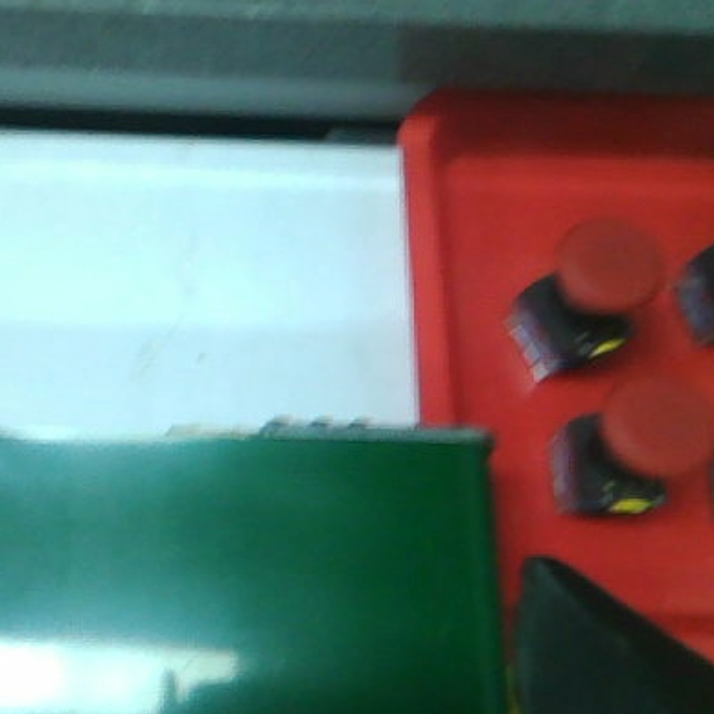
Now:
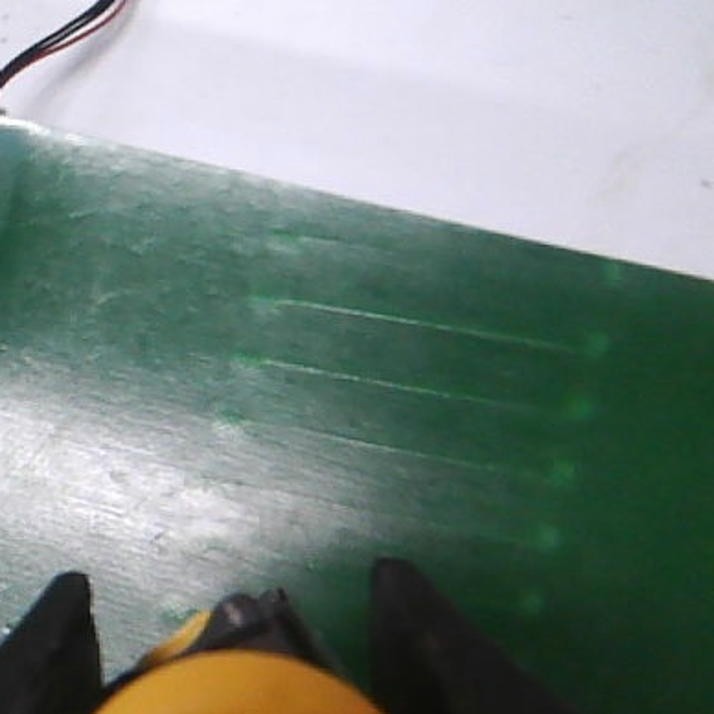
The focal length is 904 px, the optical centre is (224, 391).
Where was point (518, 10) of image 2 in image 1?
[60, 261]
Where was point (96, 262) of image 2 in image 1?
out of view
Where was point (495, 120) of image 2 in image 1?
[57, 339]
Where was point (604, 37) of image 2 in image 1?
[120, 270]
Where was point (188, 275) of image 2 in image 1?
out of view
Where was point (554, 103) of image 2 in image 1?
[95, 320]
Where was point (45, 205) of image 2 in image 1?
out of view
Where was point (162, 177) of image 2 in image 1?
out of view
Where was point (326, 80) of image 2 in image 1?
out of view
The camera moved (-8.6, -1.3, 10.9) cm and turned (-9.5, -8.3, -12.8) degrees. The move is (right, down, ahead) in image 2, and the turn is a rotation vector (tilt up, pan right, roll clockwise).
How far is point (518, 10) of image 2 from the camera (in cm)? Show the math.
Same point in image 1: (60, 261)
Lens distortion: small
Without the rotation = (60, 261) rotated by (9.5, 8.3, 12.8) degrees = (239, 87)
Disparity in x = 239 - 518 = -279 px
Pixels from centre = 239 - 224 = 15 px
Depth = (focal length * move right - pixels from centre * move ahead) / disparity = (904 * (-8.6) - 15 * 10.9) / (-279) = (-7774.4 - 163.5) / (-279) = -7937.9 / (-279) = 28.5 cm
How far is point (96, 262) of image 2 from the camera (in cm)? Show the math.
Same point in image 1: out of view, so can't triangulate
Depth by eye: about 21.4 cm
